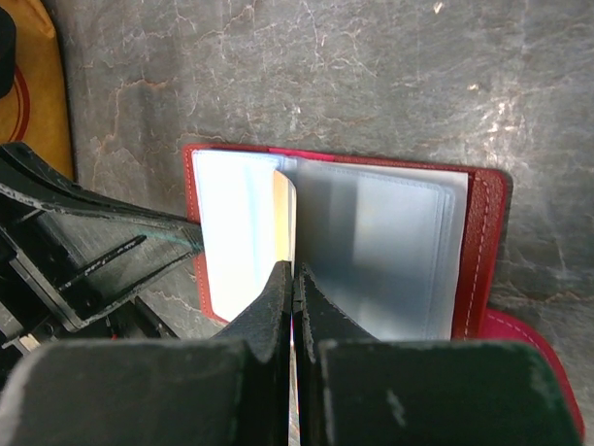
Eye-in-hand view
real distance point column 537, row 211 to point column 338, row 21:
9.2 cm
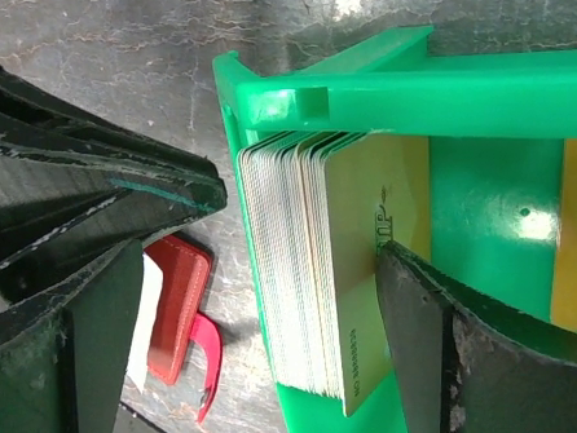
real distance point column 405, row 339 to point column 326, row 237:
3.2 cm
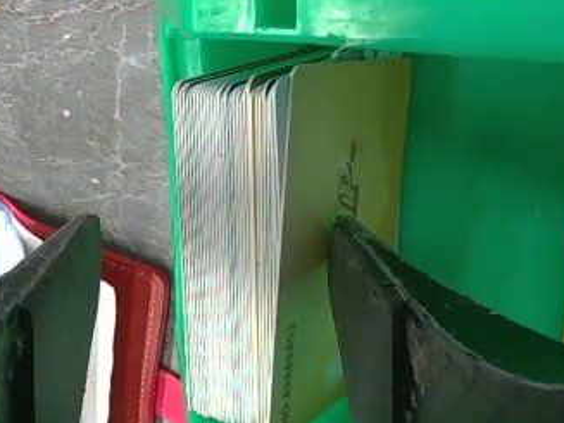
real distance point column 337, row 242 to point column 99, row 80:
11.9 cm
